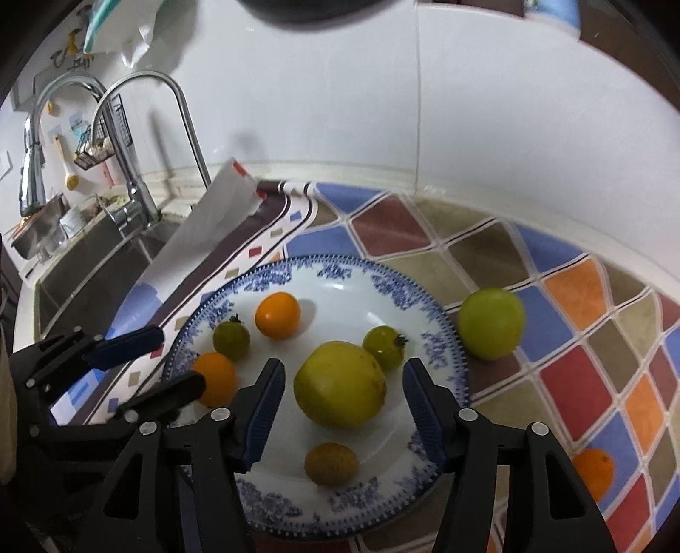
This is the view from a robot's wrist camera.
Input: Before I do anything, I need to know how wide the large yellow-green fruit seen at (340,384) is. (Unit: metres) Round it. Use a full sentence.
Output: The span of the large yellow-green fruit seen at (340,384) from edge to edge is 0.05 m.
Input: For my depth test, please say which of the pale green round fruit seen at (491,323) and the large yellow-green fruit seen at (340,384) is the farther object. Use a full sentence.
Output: Between the pale green round fruit seen at (491,323) and the large yellow-green fruit seen at (340,384), the object deeper in the scene is the pale green round fruit.
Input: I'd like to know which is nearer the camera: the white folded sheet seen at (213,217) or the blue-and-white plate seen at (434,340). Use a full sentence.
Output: Looking at the white folded sheet seen at (213,217) and the blue-and-white plate seen at (434,340), what sits nearer the lens is the blue-and-white plate.
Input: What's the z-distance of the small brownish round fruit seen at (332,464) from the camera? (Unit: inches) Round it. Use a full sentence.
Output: The z-distance from the camera to the small brownish round fruit seen at (332,464) is 4 in.
